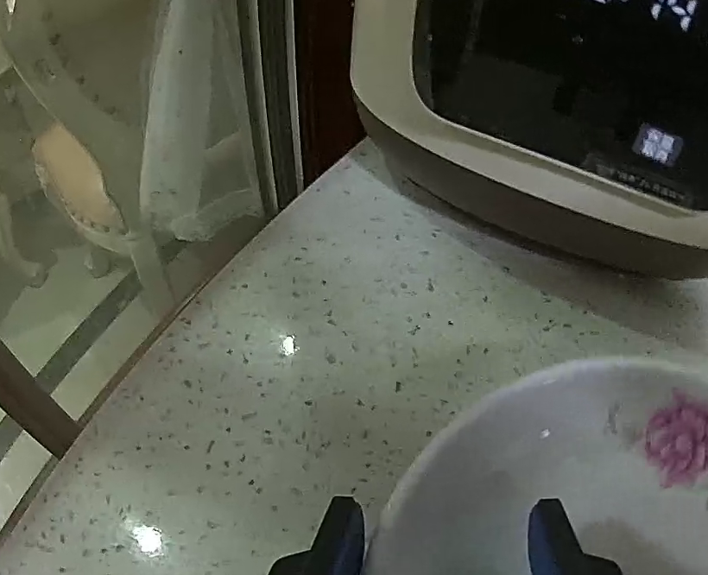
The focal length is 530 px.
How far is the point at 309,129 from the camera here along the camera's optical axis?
483mm

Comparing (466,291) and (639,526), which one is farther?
(466,291)

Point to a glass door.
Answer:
[21, 211]

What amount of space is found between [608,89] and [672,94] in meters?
0.02

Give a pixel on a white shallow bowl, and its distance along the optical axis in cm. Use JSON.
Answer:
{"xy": [694, 540], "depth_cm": 12.3}

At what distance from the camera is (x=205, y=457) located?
152 mm

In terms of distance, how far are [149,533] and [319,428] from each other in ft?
0.20

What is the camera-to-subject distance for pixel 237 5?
418 millimetres

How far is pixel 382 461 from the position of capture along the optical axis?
0.15m

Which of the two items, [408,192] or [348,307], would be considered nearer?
[348,307]

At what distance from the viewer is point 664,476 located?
133 millimetres

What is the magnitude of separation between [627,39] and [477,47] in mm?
44

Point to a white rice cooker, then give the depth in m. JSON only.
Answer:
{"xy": [625, 39], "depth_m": 0.118}

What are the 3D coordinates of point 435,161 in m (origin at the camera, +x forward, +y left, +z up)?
(0.195, -0.029, 0.048)

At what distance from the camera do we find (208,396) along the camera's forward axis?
6.48 inches

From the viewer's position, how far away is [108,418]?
16.0 centimetres

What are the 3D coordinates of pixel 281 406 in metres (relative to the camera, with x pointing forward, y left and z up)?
(0.163, 0.023, -0.036)

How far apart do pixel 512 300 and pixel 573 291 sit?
1.07 inches

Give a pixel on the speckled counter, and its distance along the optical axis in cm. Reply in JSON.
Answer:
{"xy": [280, 341], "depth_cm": 17.8}

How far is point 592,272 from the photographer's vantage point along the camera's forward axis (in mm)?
202

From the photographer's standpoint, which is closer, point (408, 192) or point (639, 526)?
point (639, 526)
